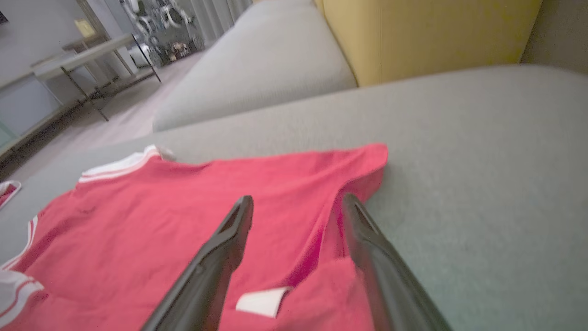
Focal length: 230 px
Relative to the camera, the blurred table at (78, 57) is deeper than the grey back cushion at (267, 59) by 93.5 cm.
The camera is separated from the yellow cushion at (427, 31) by 38.9 cm.
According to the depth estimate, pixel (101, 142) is 151.1 cm from the camera.
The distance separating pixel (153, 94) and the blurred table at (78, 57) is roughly 55.5 cm.
